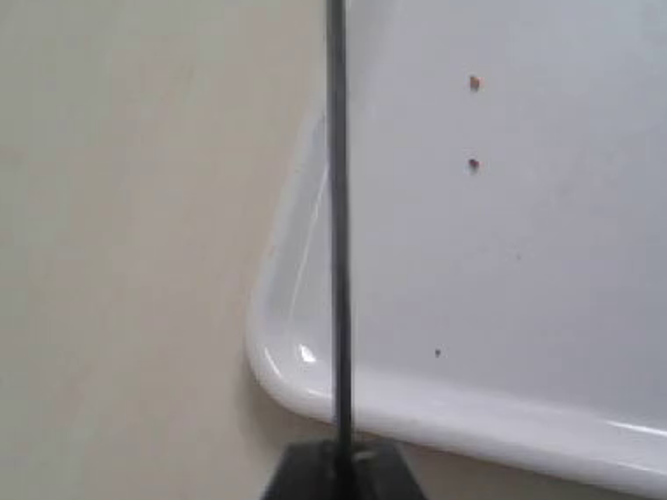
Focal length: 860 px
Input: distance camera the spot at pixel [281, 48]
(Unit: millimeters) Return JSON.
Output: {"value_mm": 318}
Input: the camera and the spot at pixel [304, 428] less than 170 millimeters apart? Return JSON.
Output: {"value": false}
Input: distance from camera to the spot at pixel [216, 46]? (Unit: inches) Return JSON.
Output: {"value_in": 13.1}
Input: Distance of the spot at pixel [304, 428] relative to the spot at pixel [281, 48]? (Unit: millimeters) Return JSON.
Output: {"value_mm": 142}
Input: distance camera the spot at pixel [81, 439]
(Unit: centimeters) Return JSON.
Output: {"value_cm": 28.7}
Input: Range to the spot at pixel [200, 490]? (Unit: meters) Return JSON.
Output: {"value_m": 0.262}
